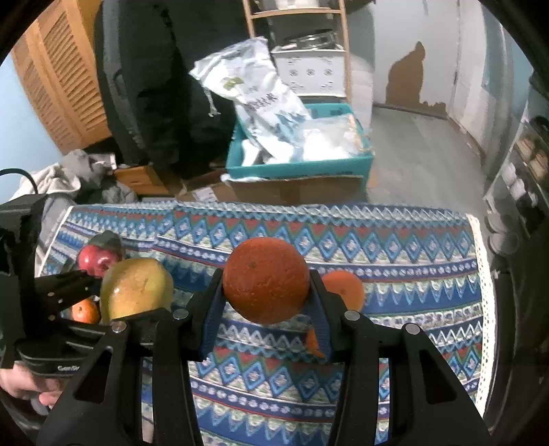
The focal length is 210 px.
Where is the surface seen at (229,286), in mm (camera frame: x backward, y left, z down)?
(-97, 17, 31)

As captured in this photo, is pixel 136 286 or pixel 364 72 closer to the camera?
pixel 136 286

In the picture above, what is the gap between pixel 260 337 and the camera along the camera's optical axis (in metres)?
0.262

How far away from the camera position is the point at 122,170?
0.879 m

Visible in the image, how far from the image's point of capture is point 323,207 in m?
0.331

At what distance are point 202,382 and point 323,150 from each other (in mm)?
519

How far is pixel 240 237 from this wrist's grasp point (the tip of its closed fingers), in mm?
222

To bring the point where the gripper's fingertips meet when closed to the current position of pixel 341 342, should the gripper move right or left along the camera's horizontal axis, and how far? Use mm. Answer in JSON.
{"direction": "right", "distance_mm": 26}

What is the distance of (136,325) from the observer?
2.70 inches

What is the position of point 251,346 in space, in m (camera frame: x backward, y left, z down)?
(-0.255, 0.019, 0.171)

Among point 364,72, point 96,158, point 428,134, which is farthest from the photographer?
point 428,134

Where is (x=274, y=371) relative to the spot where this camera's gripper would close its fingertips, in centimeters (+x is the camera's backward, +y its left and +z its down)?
(-10.0, -1.1, 16.0)

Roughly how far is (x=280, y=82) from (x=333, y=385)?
0.679 metres

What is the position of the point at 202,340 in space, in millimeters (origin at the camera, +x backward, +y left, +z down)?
(-72, 25, 47)

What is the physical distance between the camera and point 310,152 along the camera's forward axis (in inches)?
18.88

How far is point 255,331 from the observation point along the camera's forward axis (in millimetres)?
267

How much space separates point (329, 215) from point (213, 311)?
270 millimetres

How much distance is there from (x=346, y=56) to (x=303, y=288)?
2.187 ft

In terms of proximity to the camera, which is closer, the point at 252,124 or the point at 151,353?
the point at 151,353

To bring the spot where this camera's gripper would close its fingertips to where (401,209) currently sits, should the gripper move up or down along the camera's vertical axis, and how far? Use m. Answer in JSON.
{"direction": "up", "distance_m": 0.057}

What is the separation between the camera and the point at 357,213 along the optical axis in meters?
0.317

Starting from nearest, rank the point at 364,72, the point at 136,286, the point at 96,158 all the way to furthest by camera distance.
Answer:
the point at 136,286 < the point at 364,72 < the point at 96,158

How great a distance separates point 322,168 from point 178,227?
12.95 inches

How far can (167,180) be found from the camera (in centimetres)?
91.9

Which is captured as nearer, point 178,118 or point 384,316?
point 384,316

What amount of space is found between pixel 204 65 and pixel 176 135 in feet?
0.844

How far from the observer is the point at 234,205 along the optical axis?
1.212 feet
